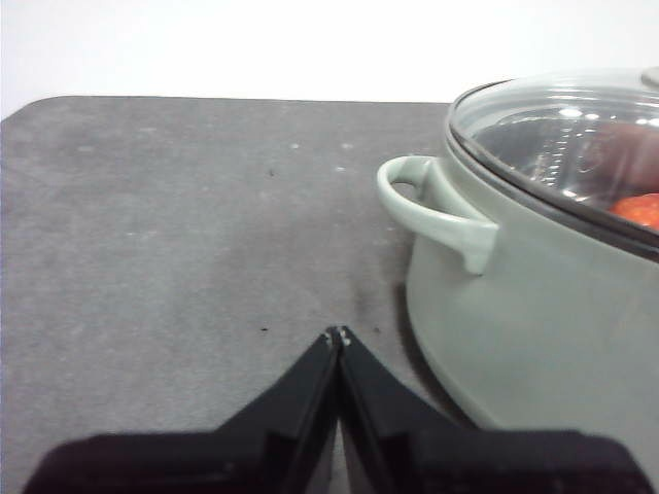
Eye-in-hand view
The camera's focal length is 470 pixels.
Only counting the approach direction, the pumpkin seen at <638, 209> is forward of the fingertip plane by 12.0 centimetres.
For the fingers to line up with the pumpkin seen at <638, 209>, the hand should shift 15.6 centimetres to the right.
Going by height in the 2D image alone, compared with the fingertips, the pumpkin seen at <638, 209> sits higher.
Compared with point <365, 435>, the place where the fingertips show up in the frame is higher.
